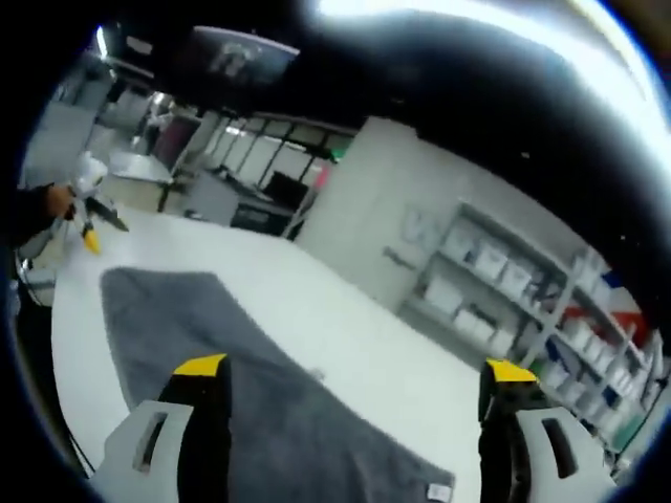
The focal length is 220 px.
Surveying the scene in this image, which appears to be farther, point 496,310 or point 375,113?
point 375,113

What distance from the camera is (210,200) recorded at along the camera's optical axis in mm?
2207

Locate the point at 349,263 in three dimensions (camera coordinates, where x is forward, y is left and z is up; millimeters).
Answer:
(2957, 4, -20)

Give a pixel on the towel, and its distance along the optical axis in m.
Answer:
(199,346), 0.286 m

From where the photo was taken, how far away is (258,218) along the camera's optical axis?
98.73 inches

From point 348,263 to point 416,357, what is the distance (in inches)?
89.25

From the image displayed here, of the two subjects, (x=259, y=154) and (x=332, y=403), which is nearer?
(x=332, y=403)

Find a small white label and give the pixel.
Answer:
(438, 490)

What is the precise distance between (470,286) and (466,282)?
0.07 m

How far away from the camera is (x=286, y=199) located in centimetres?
376.5

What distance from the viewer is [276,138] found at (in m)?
4.26

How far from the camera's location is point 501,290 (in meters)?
1.69

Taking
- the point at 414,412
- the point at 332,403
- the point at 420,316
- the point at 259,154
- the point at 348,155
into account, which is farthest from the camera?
the point at 259,154

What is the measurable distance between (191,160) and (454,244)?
4.44m

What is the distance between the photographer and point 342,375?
444 millimetres

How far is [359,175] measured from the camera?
2.83m

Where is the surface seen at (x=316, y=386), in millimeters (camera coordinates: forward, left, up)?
(365, 63, -230)

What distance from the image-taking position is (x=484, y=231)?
7.545 feet

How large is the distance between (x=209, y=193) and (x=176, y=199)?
1.04 m
